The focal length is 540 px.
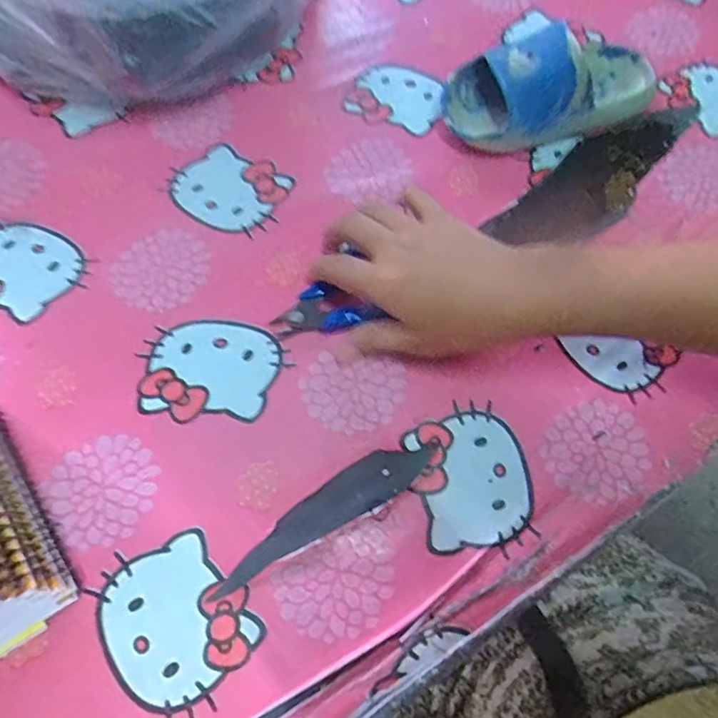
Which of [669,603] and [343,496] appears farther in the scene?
[669,603]

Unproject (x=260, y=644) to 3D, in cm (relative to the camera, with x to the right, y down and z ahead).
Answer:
(-5.2, 15.1, 28.4)

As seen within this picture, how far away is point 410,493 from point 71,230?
30.0 cm

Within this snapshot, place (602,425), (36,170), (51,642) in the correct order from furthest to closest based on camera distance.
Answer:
(36,170), (602,425), (51,642)

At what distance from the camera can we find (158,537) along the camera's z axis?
0.999ft

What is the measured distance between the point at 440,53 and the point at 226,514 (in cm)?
41.3

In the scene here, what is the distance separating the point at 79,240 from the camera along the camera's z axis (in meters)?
0.38

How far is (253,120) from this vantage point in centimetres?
43.3

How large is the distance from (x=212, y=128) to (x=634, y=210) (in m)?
0.33

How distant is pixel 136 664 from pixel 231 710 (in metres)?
0.06

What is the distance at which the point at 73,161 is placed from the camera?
410mm

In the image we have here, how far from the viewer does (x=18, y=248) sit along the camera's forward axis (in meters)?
0.38

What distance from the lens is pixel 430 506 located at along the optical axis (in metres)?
0.31

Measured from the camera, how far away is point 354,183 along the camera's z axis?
40.8 centimetres

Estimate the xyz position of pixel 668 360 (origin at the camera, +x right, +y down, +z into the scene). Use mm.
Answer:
(201, 1, 350)

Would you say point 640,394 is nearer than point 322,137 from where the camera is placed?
Yes

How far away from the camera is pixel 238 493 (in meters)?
0.31

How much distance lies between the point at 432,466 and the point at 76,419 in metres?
0.22

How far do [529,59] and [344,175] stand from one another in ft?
0.52

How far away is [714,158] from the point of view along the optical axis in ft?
1.39

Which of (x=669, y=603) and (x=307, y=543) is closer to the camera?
(x=307, y=543)

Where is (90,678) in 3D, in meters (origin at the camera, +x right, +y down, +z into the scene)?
(-0.137, 0.164, 0.276)

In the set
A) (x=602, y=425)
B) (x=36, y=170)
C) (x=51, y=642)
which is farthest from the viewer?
(x=36, y=170)
